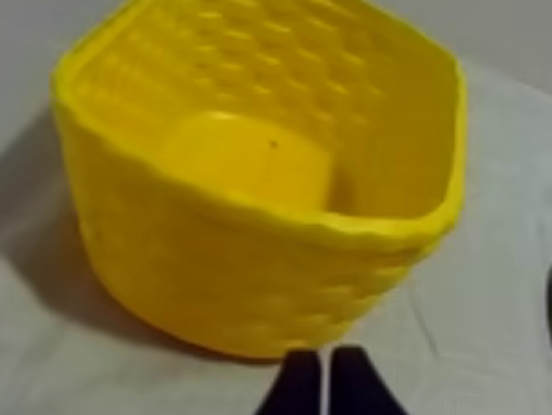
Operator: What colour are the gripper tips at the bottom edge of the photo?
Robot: Black
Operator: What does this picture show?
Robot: An empty yellow basket sits on a pale, cloth-like surface, with dark gripper tips at the bottom edge.
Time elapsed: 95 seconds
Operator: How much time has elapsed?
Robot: 95 seconds have elapsed.
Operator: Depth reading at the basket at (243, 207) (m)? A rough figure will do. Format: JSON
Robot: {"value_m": 0.25}
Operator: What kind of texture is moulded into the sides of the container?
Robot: A woven, basket-like pattern
